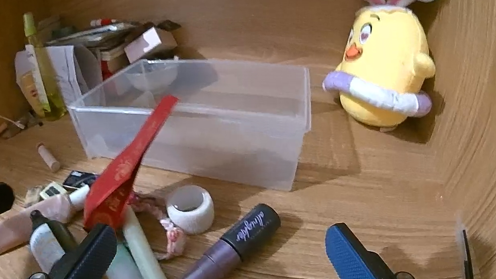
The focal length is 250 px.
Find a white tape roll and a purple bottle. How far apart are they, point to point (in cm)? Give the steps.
White tape roll: pixel (190, 206), depth ≈ 20.7 cm
Purple bottle: pixel (252, 231), depth ≈ 17.0 cm
Offset across the image ≈ 5.0 cm
Depth offset = 20.7 - 17.0 = 3.7 cm
Straight-line distance = sqrt(offset across the image^2 + depth offset^2) = sqrt(5.0^2 + 3.7^2) = 6.2 cm
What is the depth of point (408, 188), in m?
0.218
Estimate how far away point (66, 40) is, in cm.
36.0
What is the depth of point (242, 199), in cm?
22.9
